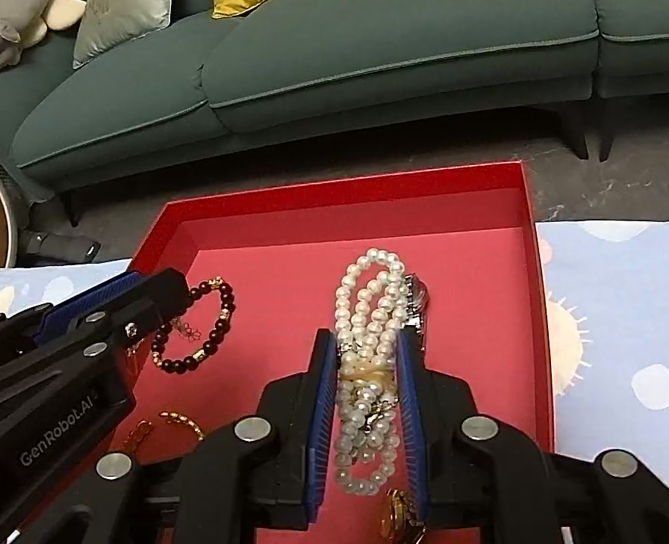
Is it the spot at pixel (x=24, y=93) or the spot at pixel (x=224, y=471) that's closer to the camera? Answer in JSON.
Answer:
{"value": "spot at pixel (x=224, y=471)"}
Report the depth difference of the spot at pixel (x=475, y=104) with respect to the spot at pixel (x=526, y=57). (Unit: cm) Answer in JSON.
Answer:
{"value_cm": 11.6}
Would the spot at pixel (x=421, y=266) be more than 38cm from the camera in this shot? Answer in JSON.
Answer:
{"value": false}
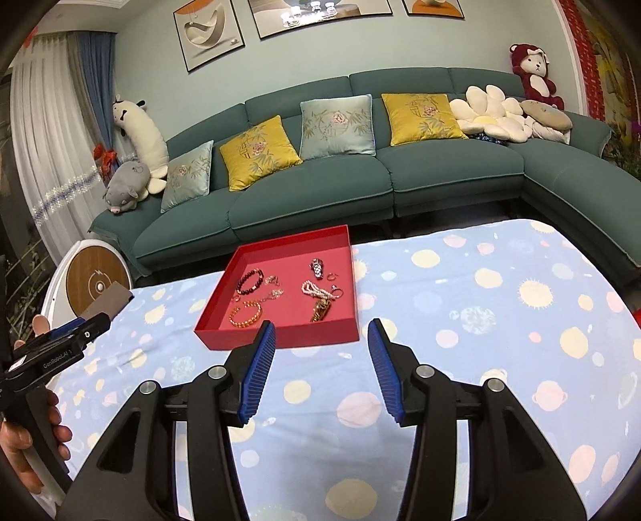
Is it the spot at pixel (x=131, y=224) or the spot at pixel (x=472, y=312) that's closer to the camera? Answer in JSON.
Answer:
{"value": "spot at pixel (x=472, y=312)"}
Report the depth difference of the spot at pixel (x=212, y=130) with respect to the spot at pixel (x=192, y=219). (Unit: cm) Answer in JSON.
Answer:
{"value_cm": 34.3}
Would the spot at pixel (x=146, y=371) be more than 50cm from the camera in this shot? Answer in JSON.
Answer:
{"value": false}
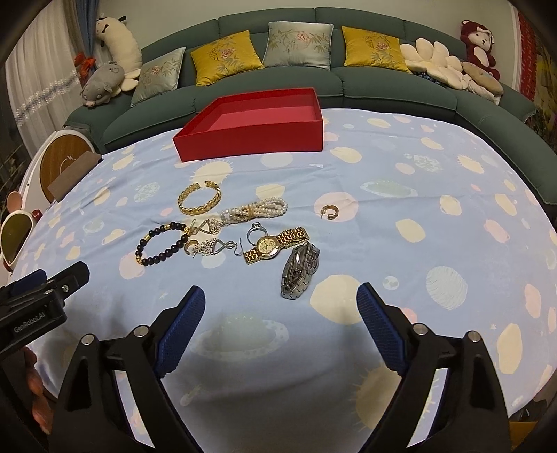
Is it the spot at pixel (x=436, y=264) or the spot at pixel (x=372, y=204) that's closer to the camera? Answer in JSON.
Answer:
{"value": "spot at pixel (x=436, y=264)"}
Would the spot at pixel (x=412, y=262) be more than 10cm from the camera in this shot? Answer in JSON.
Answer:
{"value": true}
